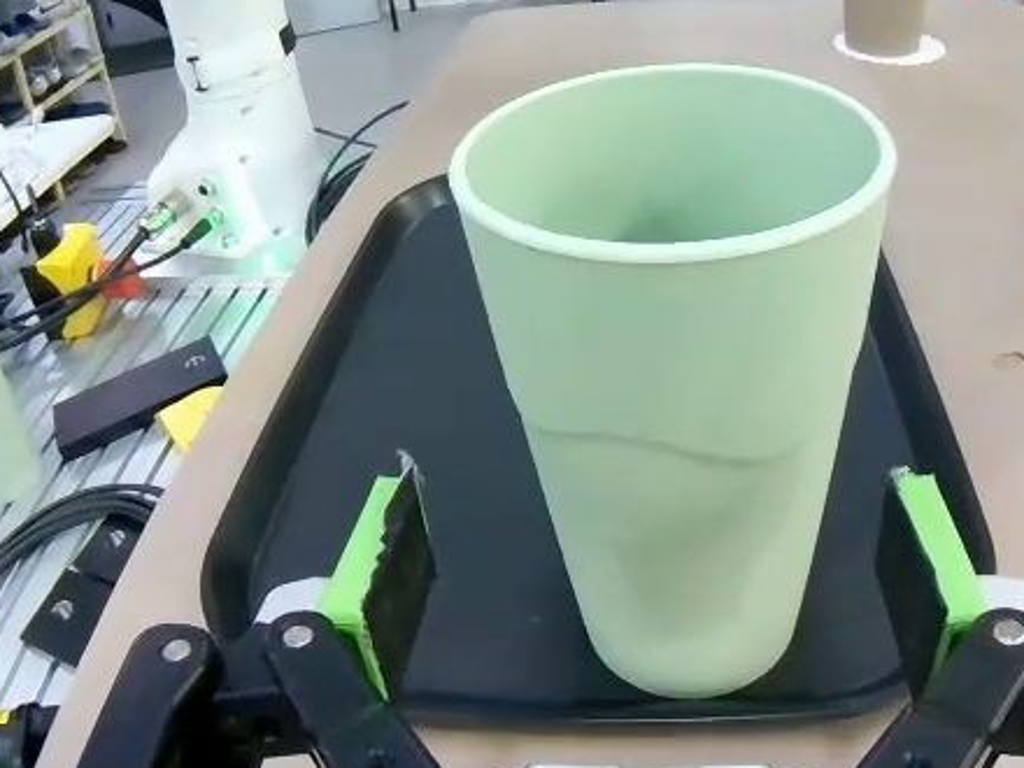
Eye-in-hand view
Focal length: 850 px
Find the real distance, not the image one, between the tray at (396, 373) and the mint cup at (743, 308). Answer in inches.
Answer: Around 10.1 in.
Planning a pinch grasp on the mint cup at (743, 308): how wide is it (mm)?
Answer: Somewhere near 71 mm.
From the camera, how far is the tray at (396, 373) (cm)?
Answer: About 35.7 cm from the camera.
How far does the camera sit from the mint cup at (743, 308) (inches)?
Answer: 5.4 in or so.
